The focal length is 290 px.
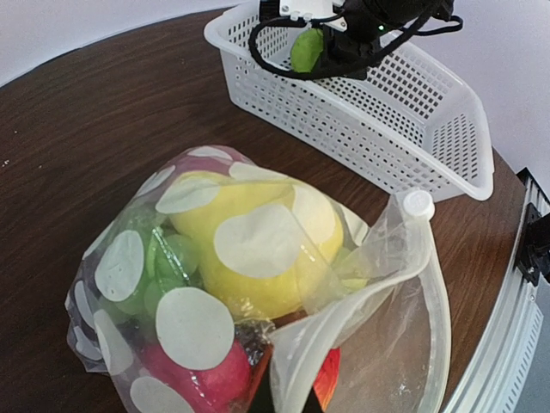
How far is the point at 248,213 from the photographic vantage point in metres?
0.124

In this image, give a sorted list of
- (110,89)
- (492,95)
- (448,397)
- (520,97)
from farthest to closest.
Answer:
1. (492,95)
2. (520,97)
3. (110,89)
4. (448,397)

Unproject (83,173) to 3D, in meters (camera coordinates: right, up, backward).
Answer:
(-0.207, 0.043, -0.250)

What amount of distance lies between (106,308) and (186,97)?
29.9 centimetres

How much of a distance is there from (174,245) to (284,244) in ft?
0.150

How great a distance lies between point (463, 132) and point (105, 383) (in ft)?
1.632

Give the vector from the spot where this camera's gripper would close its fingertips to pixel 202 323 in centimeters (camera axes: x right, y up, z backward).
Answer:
(-3.0, 1.3, -0.4)

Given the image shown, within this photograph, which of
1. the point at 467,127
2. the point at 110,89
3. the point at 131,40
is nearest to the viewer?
the point at 110,89

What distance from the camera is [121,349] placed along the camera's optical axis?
0.097 m

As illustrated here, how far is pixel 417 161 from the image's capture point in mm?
250

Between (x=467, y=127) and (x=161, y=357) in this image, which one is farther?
(x=467, y=127)

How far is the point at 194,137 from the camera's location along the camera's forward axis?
306 millimetres

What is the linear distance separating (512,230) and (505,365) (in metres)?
0.241

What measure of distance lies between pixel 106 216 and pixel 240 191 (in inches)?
7.22

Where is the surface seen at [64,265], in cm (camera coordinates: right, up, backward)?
(-19.6, -4.5, -20.7)

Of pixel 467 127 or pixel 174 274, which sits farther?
pixel 467 127

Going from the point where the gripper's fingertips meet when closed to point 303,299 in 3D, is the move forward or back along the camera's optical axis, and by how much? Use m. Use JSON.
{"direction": "forward", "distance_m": 0.024}

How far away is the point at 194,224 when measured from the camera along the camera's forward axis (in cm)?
12.0

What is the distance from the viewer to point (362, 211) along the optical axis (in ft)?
1.049

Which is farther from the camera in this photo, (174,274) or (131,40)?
(131,40)

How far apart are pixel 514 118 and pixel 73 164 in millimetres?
794

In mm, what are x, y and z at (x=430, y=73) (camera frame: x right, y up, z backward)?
(234, 223, -378)

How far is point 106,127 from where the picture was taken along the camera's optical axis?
11.09 inches

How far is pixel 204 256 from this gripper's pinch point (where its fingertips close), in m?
0.053

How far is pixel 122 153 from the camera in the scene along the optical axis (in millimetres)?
273

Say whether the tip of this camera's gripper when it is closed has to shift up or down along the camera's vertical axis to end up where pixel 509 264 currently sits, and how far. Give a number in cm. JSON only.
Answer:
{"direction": "down", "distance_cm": 2.5}

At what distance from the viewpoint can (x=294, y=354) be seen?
0.075 metres
